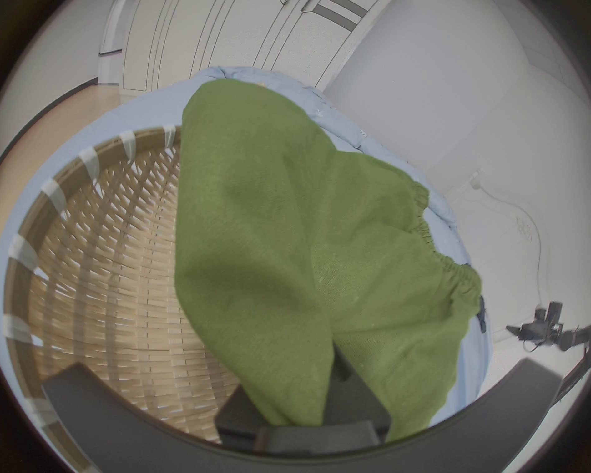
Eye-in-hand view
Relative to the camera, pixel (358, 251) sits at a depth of 0.139 metres.
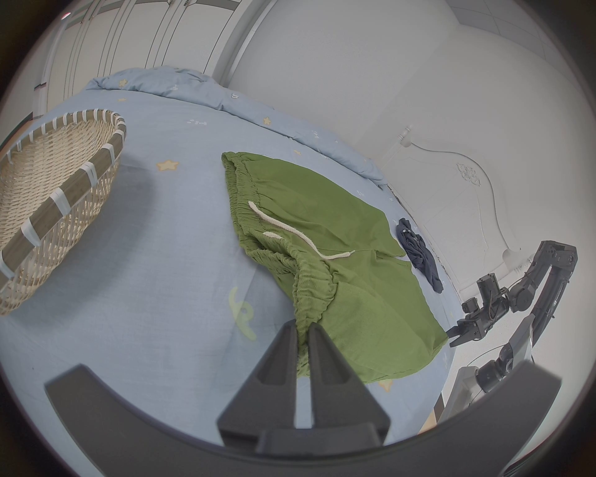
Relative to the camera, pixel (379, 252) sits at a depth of 0.316 metres.
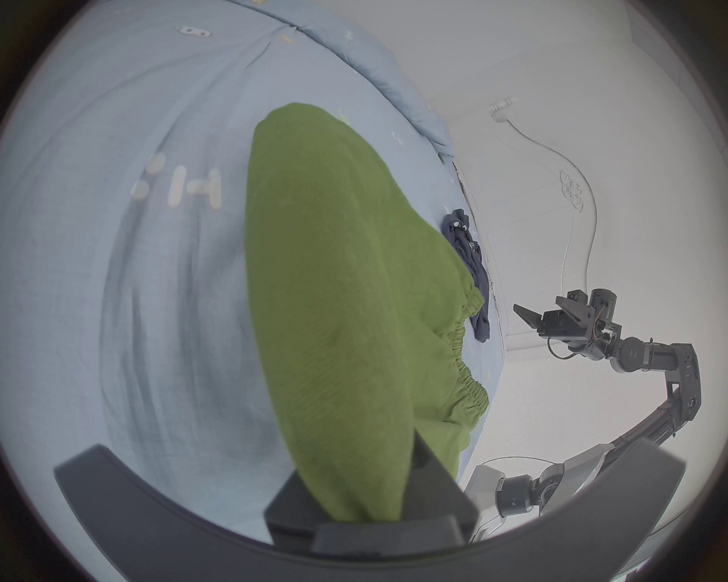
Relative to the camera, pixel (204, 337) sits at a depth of 0.069 metres.
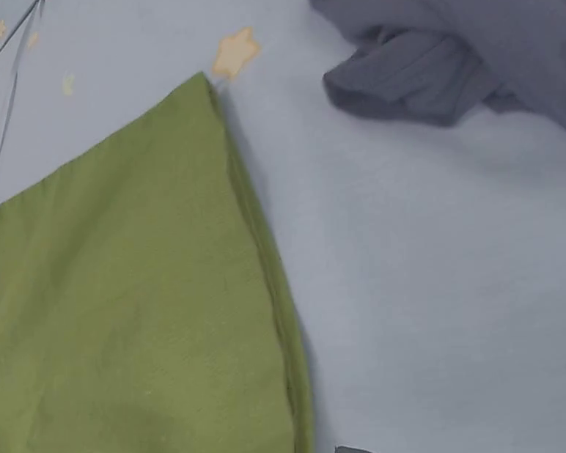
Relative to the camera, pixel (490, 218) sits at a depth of 0.136 metres.
